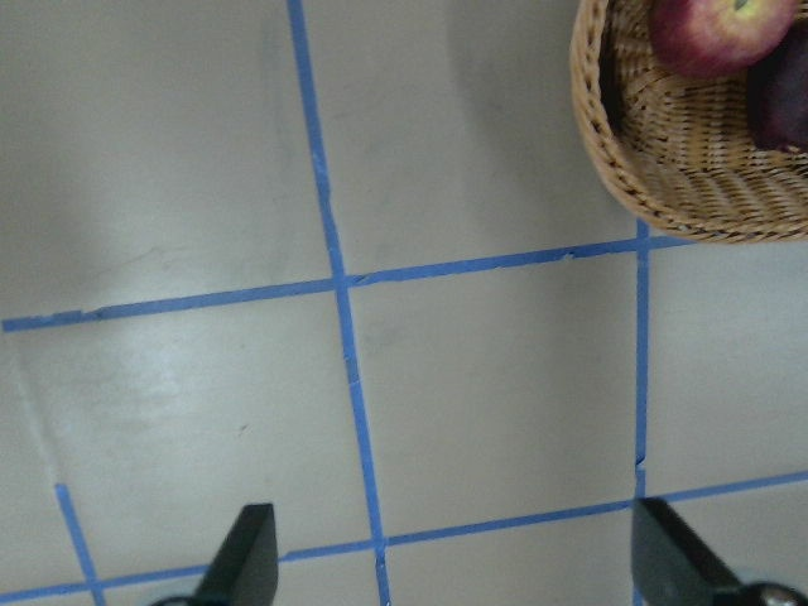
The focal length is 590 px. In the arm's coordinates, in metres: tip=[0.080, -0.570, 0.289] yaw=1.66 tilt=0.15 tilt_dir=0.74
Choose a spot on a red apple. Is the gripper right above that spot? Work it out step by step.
Red apple: at (721, 33)
Going straight down, the gripper lands at: (388, 292)
Offset right in the image ≈ 0.198 m
Offset up in the image ≈ 0.167 m
Image right, in the arm's axes = (cos(yaw), sin(yaw)) = (cos(1.66), sin(1.66)) = (-0.089, 0.996)
Image up, in the arm's axes = (-sin(yaw), cos(yaw)) = (-0.996, -0.089)
Move = offset right × image right + offset up × image up = 0.198 × (-0.089, 0.996) + 0.167 × (-0.996, -0.089) = (-0.184, 0.182) m
New position = tip + move = (0.080, -0.570) + (-0.184, 0.182) = (-0.104, -0.388) m
Distance to move = √((-0.184)² + 0.182²) = 0.259 m
Lined up (within 0.02 m)? 0.259 ≥ 0.02, so no
